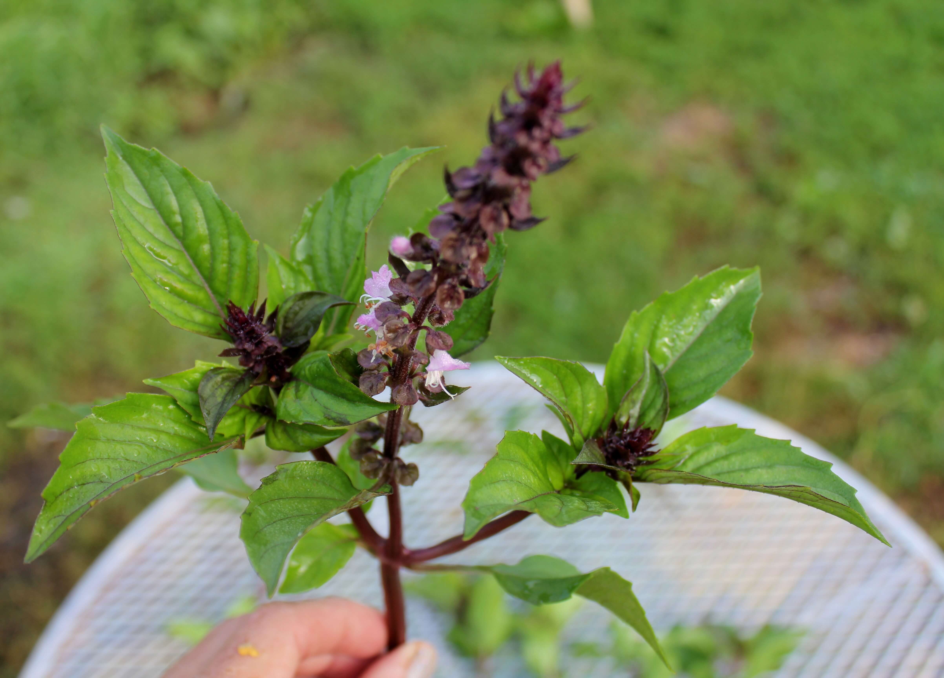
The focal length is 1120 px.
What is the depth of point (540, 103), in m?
0.194
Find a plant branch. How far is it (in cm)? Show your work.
Pixel: (394, 493)
Edges: (389, 649), (423, 298)
Span in the image = sqrt((423 - 389)^2 + (649 - 298)^2) = 353 px
Physical span ≈ 8.8 cm
Depth = focal length * physical span / span in the image = 1120 * 8.8 / 353 = 27.9 cm
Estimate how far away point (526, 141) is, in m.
0.193
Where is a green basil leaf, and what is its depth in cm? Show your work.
Pixel: (757, 470)
Edges: (659, 452), (889, 544)
Span in the image = sqrt((889 - 659)^2 + (544 - 452)^2) = 248 px
Physical span ≈ 5.3 cm
Depth = focal length * physical span / span in the image = 1120 * 5.3 / 248 = 23.9 cm
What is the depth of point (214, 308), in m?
0.256
